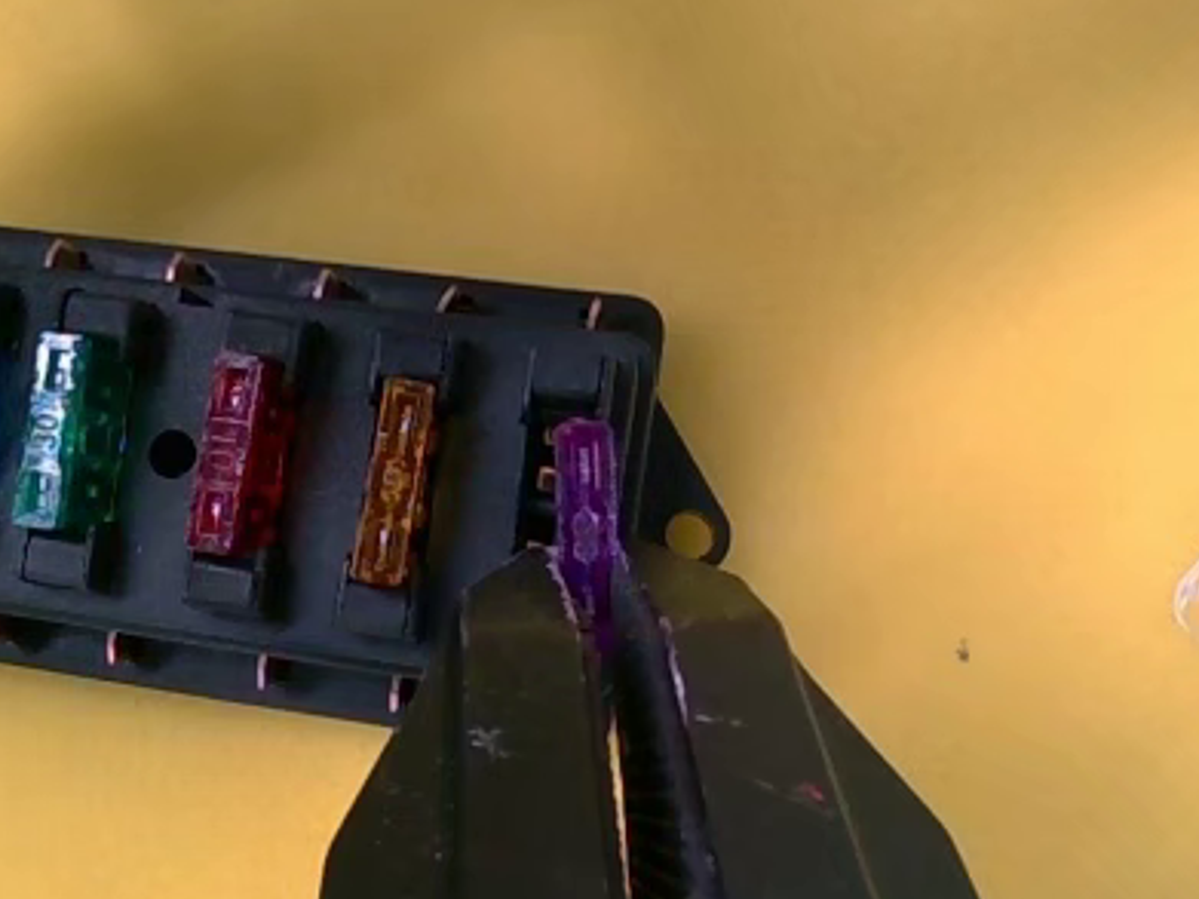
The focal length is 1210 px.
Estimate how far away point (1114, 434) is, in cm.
13.0
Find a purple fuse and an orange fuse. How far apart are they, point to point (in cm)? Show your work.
Purple fuse: pixel (584, 440), depth ≈ 10.5 cm
Orange fuse: pixel (406, 415), depth ≈ 11.8 cm
Offset across the image ≈ 1.6 cm
Depth offset = 11.8 - 10.5 = 1.3 cm
Distance = sqrt(offset across the image^2 + depth offset^2) = sqrt(1.6^2 + 1.3^2) = 2.1 cm
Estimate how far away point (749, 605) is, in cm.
8.3
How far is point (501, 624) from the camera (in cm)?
8.0
